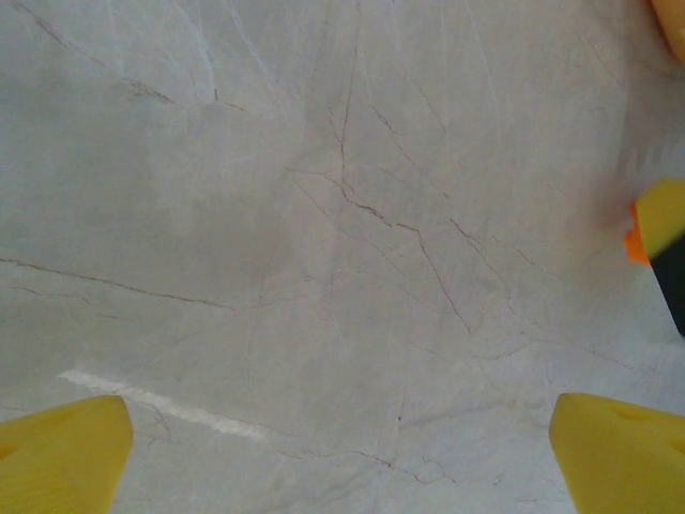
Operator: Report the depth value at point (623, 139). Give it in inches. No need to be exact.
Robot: 8in
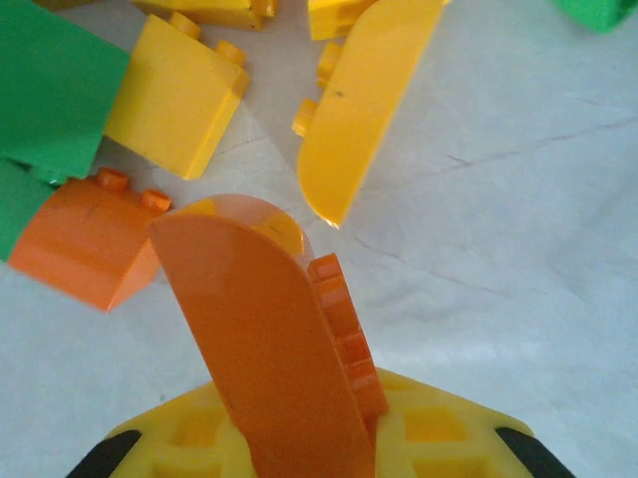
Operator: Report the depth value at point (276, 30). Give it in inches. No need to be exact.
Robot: 5in
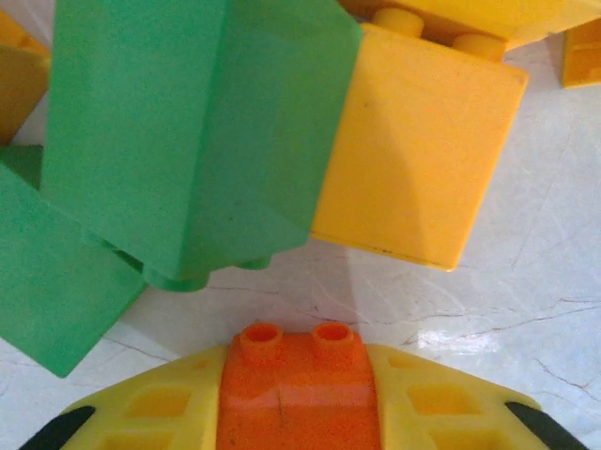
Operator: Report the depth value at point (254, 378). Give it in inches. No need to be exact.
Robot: 3in
